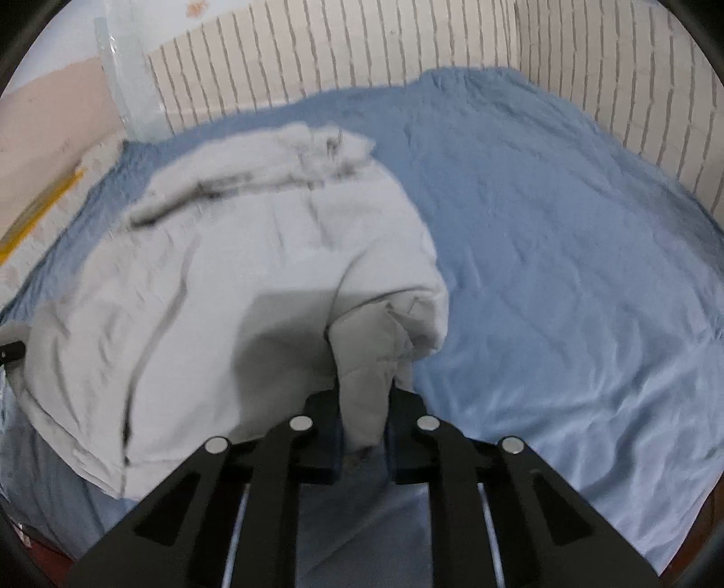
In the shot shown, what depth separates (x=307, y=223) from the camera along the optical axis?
0.249 metres

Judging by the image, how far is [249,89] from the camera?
0.949 meters

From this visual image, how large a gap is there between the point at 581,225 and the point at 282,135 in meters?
0.457

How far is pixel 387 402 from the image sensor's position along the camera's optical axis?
9.3 centimetres

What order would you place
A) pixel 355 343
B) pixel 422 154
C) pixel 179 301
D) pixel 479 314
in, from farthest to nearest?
pixel 422 154 → pixel 479 314 → pixel 179 301 → pixel 355 343

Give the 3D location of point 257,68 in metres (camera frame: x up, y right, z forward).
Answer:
(1.034, -0.475, 0.876)

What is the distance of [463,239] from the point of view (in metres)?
0.281

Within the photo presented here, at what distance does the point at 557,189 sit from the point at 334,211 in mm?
361

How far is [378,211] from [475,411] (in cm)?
17.9

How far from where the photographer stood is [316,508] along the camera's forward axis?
0.128 metres

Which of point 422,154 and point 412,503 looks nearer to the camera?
point 412,503

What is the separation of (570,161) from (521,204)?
0.297 metres

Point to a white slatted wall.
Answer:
[407, 54]

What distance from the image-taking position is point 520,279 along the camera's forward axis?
237 millimetres

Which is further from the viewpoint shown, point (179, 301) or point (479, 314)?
point (479, 314)

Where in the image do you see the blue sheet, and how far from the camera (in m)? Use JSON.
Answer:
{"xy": [566, 272], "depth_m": 0.232}

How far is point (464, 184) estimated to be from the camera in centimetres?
35.7

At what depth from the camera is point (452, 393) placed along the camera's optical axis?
0.591 ft

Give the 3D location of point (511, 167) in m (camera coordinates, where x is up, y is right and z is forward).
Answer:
(0.222, 0.257, 0.391)
